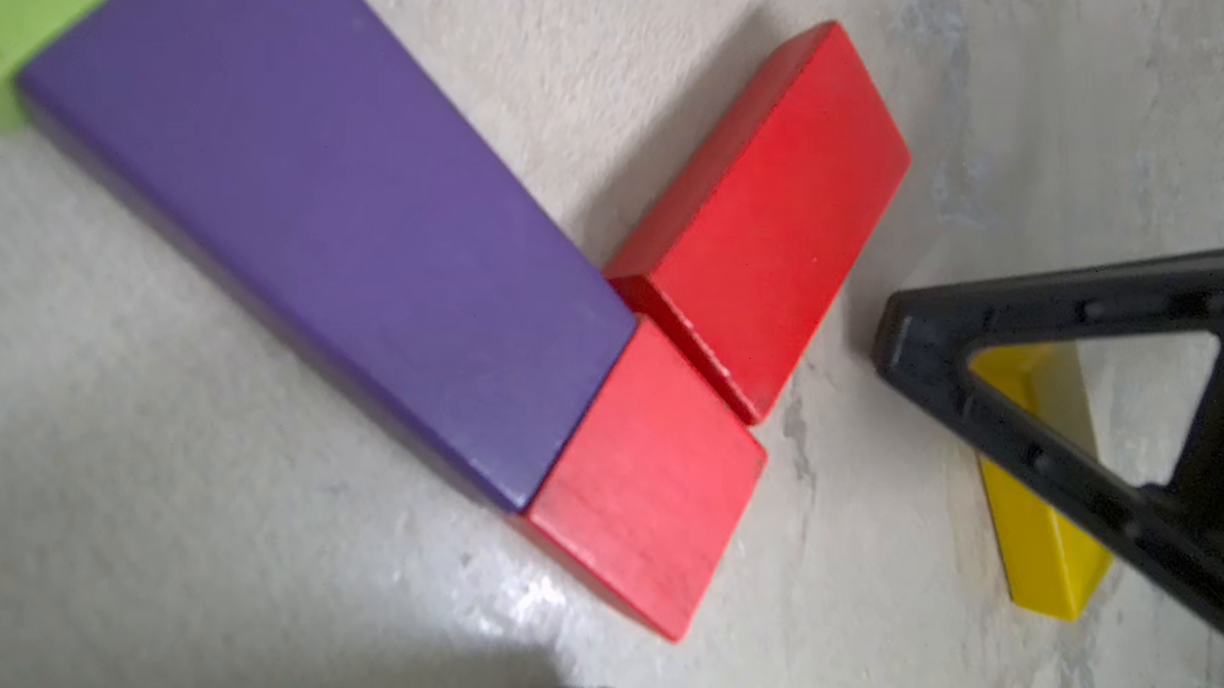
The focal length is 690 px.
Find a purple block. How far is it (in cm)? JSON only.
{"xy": [240, 96], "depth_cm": 6.4}
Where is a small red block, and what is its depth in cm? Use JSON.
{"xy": [647, 491], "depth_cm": 8.8}
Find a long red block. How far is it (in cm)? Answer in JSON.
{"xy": [736, 262], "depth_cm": 10.0}
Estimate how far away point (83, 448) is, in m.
0.067
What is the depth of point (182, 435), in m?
0.072
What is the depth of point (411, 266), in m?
0.072
